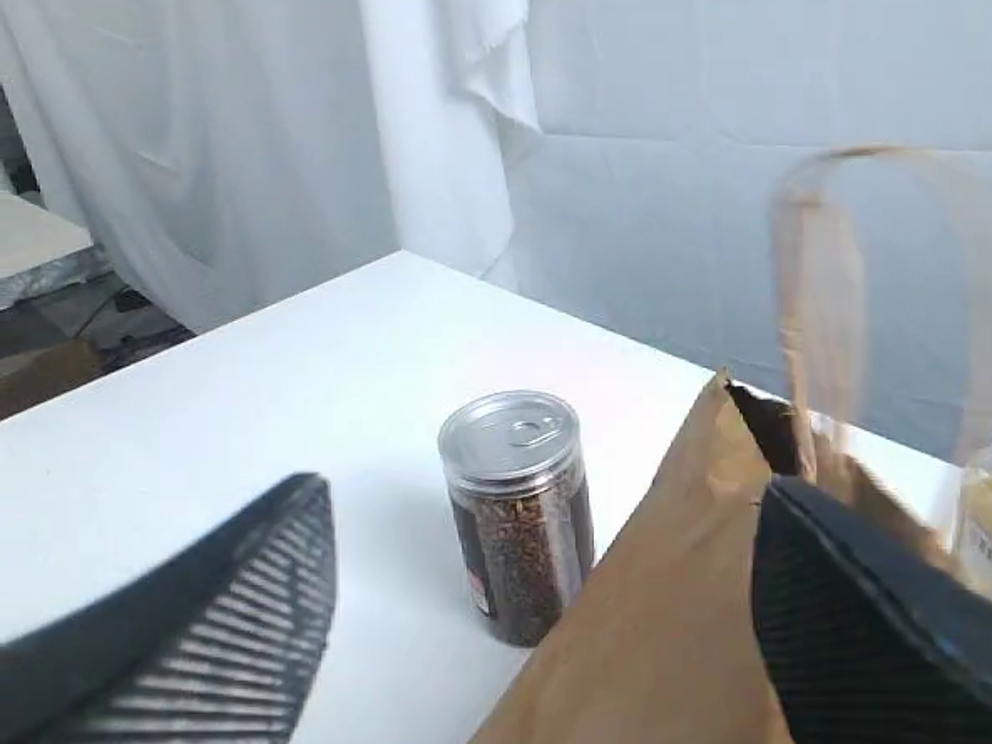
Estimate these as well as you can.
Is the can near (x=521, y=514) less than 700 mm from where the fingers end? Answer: yes
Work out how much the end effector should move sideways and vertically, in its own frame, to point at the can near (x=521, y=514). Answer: 5 mm to the left, then 143 mm down
